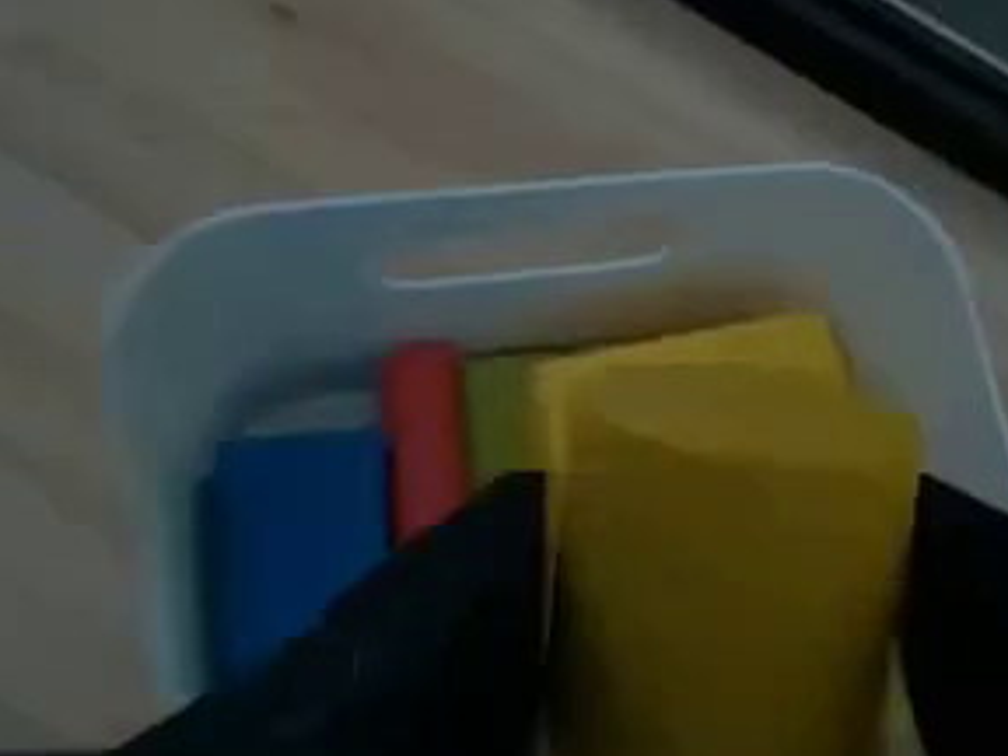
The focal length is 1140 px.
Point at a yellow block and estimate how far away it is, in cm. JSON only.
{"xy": [733, 488], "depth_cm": 8.2}
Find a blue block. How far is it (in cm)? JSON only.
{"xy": [299, 484], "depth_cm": 21.3}
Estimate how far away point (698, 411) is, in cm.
9.0
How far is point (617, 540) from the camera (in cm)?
8.5
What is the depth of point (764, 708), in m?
0.084
